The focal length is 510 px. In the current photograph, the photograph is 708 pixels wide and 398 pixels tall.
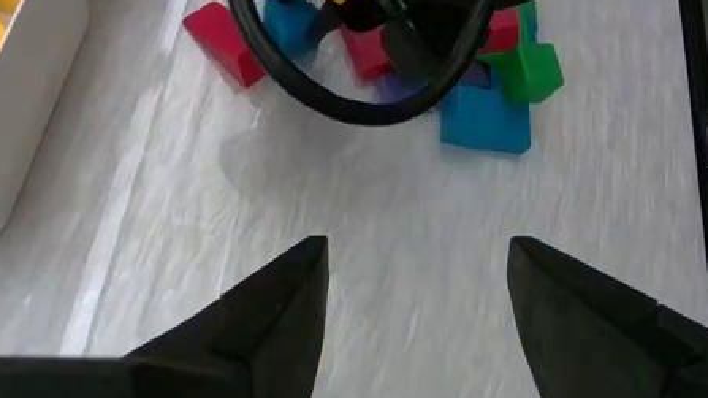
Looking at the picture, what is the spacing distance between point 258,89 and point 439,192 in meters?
0.14

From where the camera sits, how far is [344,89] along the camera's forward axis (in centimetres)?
34.7

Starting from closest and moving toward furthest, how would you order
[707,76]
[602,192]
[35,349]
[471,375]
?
[35,349] → [471,375] → [602,192] → [707,76]

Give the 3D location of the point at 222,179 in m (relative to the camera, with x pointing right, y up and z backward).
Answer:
(-0.080, 0.012, -0.311)

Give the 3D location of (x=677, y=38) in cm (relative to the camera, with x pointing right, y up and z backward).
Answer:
(27.9, 13.8, -43.2)

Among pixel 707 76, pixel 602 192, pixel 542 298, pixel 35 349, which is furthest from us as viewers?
pixel 707 76

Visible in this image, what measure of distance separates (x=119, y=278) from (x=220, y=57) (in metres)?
0.15

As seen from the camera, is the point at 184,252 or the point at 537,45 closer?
the point at 184,252

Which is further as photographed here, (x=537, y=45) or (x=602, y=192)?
(x=602, y=192)

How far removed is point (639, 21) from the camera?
0.43 meters

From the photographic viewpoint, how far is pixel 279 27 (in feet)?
1.05

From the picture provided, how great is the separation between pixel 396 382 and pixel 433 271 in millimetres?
69

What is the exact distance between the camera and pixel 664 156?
1.276ft

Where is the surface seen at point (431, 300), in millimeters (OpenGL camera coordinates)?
(47, -62, -317)

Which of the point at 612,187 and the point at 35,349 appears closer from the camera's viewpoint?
the point at 35,349

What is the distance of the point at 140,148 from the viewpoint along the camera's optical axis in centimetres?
30.6

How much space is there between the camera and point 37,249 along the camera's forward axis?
0.28m

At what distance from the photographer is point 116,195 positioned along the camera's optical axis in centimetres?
29.5

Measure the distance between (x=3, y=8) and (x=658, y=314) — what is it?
1.204 ft

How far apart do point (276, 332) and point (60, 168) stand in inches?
10.76

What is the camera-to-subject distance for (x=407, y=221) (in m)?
0.33

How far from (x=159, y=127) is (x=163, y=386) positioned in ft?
0.96

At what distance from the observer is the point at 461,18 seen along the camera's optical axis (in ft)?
0.79
